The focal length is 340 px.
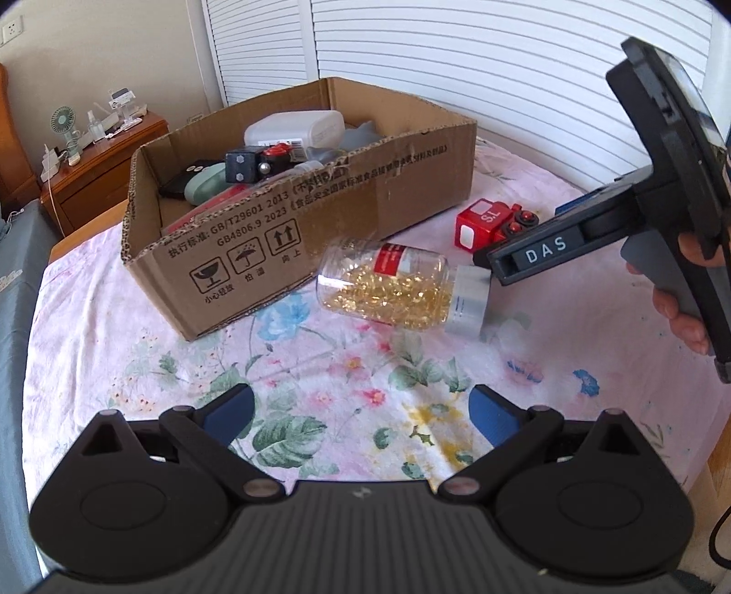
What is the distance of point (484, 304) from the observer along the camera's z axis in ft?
0.543

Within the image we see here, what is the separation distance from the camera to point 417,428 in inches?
6.42

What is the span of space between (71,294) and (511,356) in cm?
38.8

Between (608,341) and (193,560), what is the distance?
0.782 ft

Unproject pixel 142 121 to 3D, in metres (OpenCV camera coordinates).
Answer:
(-0.749, -0.634, 0.854)

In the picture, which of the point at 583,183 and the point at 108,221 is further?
the point at 583,183

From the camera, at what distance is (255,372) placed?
189 millimetres

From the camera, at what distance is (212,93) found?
1164 millimetres

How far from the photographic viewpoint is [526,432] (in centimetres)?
8.0

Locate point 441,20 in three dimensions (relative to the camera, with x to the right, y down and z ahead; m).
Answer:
(0.127, -0.453, 0.385)

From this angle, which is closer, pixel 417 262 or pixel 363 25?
pixel 417 262

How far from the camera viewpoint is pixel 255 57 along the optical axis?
83.9 cm

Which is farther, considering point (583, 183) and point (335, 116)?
point (583, 183)

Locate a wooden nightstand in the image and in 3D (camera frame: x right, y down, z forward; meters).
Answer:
(100, 169), at (-0.790, -0.415, 0.739)

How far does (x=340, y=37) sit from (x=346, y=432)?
2.414 feet

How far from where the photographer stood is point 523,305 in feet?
0.676

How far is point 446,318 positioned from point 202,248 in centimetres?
13.4

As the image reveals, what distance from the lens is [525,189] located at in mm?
286

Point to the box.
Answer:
[292, 233]
